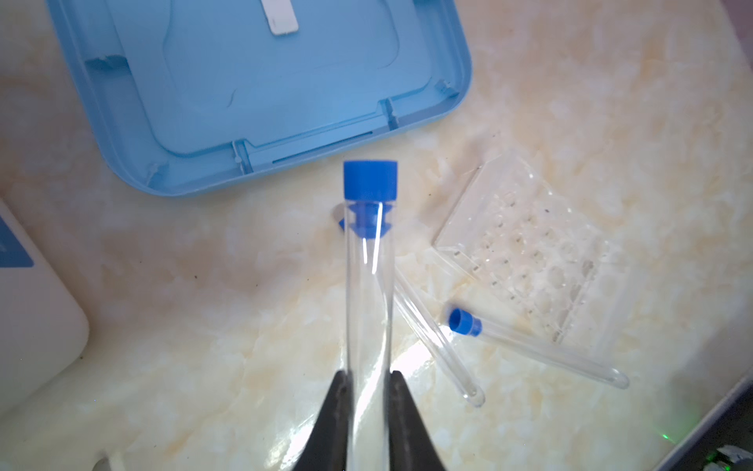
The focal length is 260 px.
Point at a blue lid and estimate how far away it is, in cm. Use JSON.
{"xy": [244, 81], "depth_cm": 17.5}
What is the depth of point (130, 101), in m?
0.162
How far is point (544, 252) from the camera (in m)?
0.215
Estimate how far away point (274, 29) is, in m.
0.179
